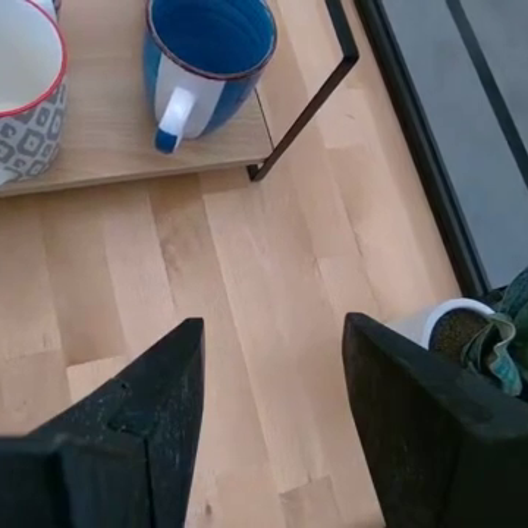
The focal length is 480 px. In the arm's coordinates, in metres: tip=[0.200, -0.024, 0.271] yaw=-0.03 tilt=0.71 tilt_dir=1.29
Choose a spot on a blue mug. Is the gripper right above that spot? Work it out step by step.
Blue mug: pixel (211, 37)
Spot straight below the gripper: (165, 395)
Offset right in the picture ≈ 0.013 m
Offset up in the picture ≈ 0.247 m
Picture right, in the arm's axes = (cos(yaw), sin(yaw)) = (cos(-0.03), sin(-0.03)) = (1.000, -0.030)
Picture up, in the arm's axes = (-sin(yaw), cos(yaw)) = (0.030, 1.000)
Move = offset right × picture right + offset up × picture up = 0.013 × (1.000, -0.030) + 0.247 × (0.030, 1.000) = (0.020, 0.247) m
Goal = tip + move = (0.200, -0.024) + (0.020, 0.247) = (0.220, 0.223) m
Distance to move = √(0.020² + 0.247²) = 0.248 m
Lined up (within 0.02 m)? 0.248 ≥ 0.02, so no
